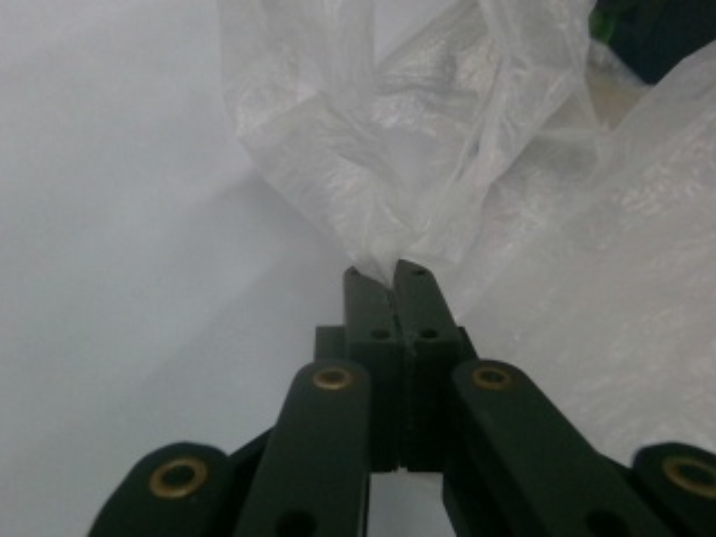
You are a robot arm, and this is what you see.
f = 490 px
The depth of the spot at (421, 83) is 16.7 centimetres.
The distance from the camera to the spot at (166, 372) is 10.9 centimetres.
The distance from the camera to the spot at (12, 95) is 13.9 centimetres.
The spot at (497, 419) and the spot at (421, 83) sit about 13.2 centimetres from each other.
The distance from the camera to the spot at (36, 341) comes out to 10.6 centimetres.
